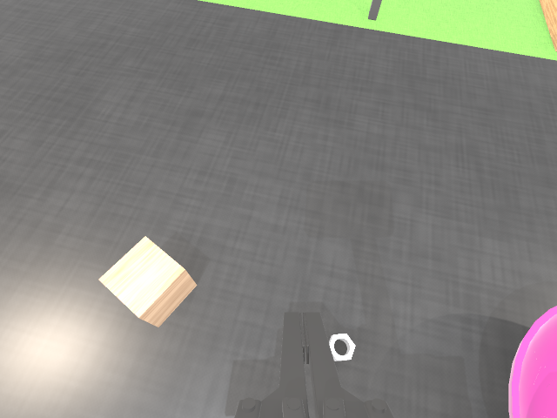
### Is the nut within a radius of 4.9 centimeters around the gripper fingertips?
yes

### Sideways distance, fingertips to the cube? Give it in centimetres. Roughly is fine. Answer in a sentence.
With respect to the gripper tips, the lateral displacement of the cube is 8 centimeters left.

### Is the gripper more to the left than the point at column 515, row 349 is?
yes

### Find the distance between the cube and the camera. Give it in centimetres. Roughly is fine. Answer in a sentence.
The depth of the cube is 16 centimeters.

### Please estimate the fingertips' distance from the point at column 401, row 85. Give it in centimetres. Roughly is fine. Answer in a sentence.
From the end effector fingertips to the point at column 401, row 85 it is 23 centimeters.

